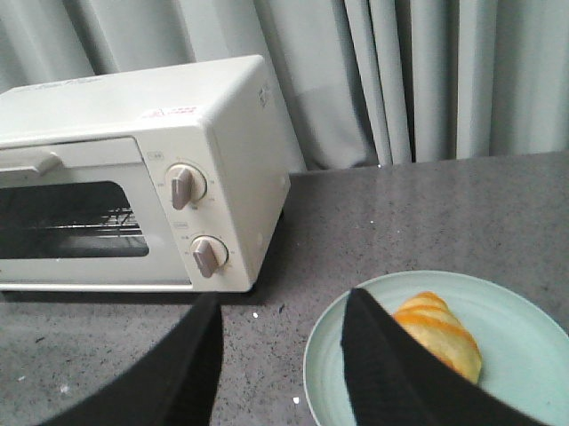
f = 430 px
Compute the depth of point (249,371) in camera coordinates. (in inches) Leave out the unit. 15.2
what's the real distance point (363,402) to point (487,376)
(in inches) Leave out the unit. 11.6
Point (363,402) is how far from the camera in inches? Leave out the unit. 3.8
